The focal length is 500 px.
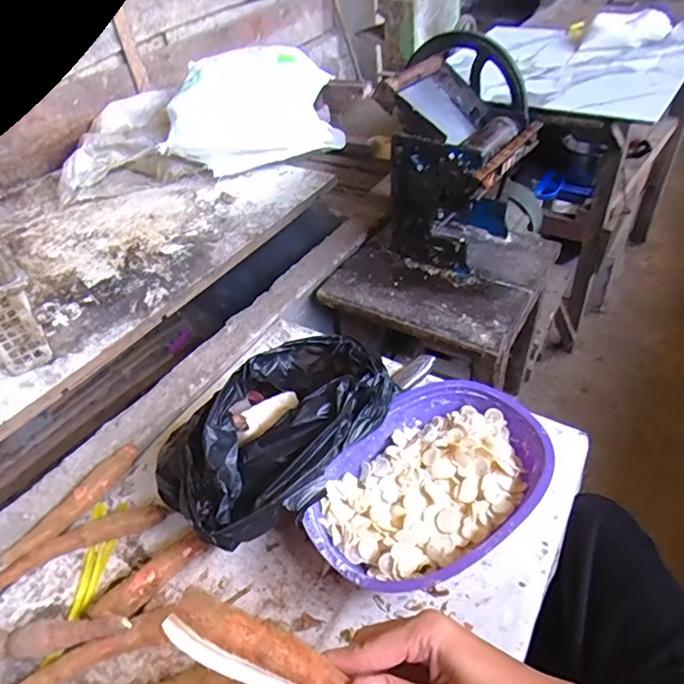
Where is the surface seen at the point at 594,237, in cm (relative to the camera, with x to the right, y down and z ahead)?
(66.1, -27.3, 131.8)

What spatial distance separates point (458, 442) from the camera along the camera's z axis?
643 millimetres

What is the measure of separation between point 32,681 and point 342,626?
317 millimetres

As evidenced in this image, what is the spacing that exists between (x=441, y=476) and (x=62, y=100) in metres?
1.55

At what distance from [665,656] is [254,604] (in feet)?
1.36

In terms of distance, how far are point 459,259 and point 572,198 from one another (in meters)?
0.58

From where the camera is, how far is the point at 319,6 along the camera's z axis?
245.9 centimetres

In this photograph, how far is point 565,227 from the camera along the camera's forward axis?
4.403 ft

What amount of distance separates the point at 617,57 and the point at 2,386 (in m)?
1.30

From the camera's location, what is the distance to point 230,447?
0.60 meters

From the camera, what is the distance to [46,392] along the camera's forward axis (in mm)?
797

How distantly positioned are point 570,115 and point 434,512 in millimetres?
766

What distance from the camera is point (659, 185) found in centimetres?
180.7

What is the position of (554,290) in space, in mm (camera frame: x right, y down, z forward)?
(561, -135, 1332)

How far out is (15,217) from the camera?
1244 mm

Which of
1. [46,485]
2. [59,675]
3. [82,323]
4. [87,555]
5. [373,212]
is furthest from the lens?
[373,212]

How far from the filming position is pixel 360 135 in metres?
1.81

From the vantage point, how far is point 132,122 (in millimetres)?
1652

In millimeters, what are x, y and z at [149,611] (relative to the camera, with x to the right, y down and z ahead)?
(-209, 294, 549)

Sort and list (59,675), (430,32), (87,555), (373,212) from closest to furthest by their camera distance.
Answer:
1. (59,675)
2. (87,555)
3. (373,212)
4. (430,32)

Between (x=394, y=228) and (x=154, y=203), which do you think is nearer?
(x=394, y=228)

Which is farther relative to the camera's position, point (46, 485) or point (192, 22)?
point (192, 22)

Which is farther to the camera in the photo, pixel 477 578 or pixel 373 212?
pixel 373 212
